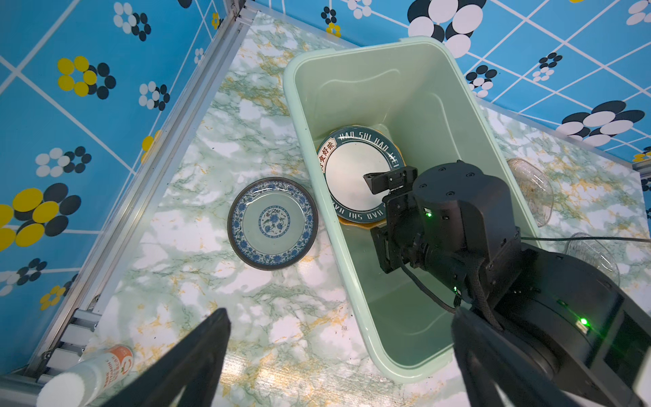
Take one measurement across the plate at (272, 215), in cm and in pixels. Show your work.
Actual size: about 15.3 cm
Edges: (272, 177), (272, 269)
Size in the image = 269 - 177 = 92 px
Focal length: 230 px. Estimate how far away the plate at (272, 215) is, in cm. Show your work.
Depth = focal length * actual size / size in the image = 230 * 15.3 / 92 = 38.2 cm
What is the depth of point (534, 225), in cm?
28.8
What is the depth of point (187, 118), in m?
0.44
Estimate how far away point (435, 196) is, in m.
0.18
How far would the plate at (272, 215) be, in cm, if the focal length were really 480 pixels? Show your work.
Depth = focal length * actual size / size in the image = 480 * 15.3 / 92 = 79.8 cm
